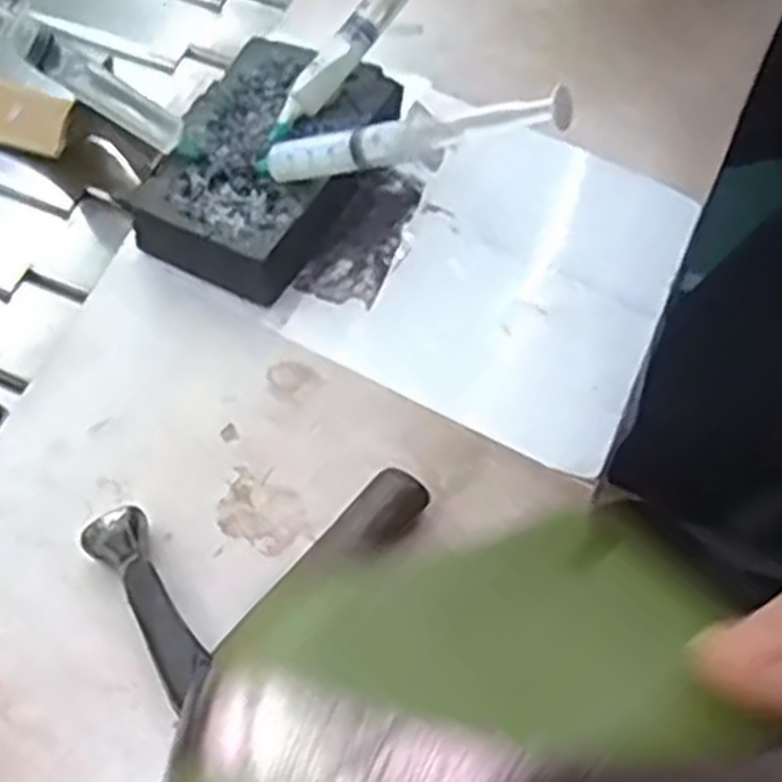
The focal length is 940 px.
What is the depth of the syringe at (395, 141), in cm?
38.4
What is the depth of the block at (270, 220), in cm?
45.4
